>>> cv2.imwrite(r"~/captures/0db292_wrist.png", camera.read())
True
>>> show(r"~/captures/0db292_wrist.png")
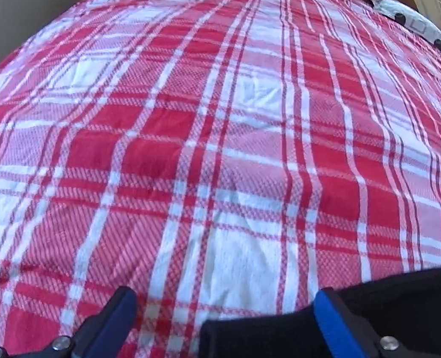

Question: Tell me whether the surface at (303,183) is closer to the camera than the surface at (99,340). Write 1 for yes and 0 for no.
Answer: 0

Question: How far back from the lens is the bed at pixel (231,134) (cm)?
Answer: 17.8 centimetres.

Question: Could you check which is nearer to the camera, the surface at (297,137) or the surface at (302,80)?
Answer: The surface at (297,137).

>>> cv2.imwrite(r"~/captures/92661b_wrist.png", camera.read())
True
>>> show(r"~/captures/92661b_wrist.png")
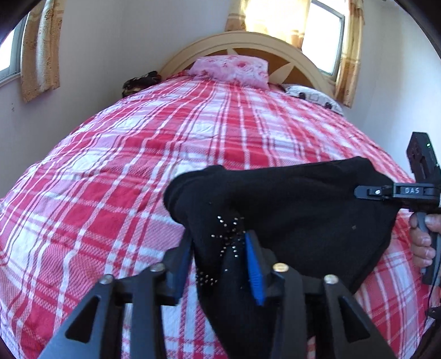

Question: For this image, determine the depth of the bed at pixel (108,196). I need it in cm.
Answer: 16.1 centimetres.

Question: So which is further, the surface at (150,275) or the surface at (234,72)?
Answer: The surface at (234,72).

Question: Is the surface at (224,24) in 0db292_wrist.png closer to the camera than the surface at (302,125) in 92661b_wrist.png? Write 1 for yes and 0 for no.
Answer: 1

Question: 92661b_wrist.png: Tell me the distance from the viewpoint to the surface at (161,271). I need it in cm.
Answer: 6.7 centimetres.

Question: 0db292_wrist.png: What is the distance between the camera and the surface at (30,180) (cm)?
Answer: 13.3 centimetres.

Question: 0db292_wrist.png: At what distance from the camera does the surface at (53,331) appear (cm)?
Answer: 8.9 centimetres.

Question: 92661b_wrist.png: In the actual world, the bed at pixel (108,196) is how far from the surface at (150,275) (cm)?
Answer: 13.6 centimetres.

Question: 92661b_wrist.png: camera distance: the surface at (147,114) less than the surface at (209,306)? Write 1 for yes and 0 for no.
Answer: 0

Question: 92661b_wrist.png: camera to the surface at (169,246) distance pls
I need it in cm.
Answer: 13.4 centimetres.

